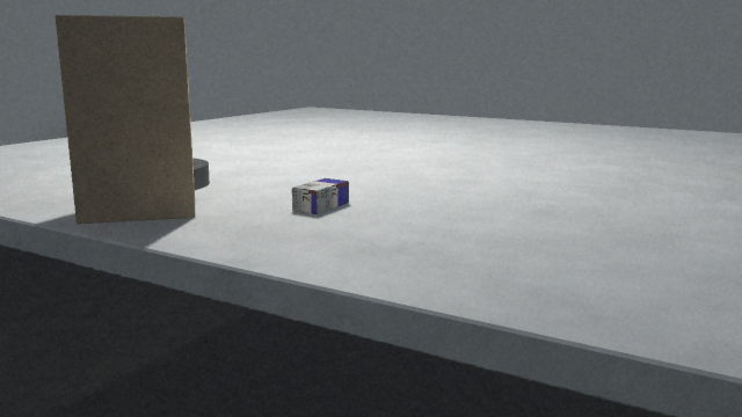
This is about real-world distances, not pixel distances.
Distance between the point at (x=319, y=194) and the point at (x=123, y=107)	19.4 centimetres
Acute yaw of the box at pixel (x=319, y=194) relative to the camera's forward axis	30°
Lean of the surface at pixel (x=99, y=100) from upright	0°
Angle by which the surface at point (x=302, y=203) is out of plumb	0°
